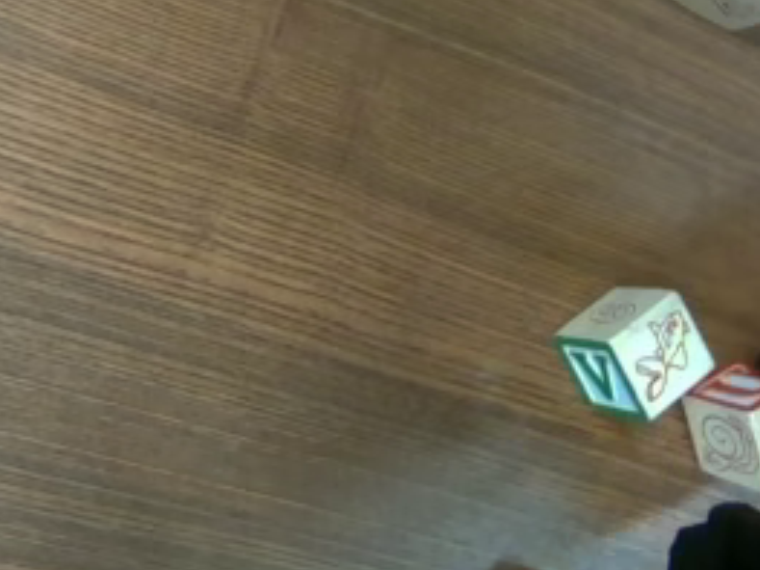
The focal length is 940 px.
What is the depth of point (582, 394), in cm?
31.3
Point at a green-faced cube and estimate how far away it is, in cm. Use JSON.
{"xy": [634, 351], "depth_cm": 28.5}
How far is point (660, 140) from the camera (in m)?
0.327
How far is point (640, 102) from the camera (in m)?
0.326
